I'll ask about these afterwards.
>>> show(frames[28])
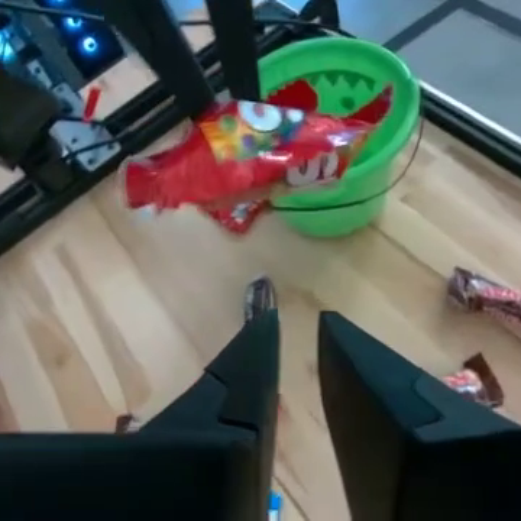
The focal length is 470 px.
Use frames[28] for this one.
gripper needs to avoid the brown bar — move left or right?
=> left
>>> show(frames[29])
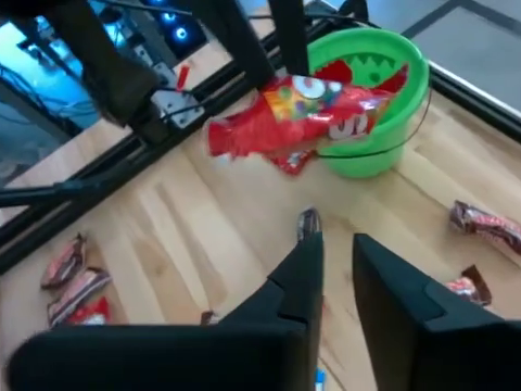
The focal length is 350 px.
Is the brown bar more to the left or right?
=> right
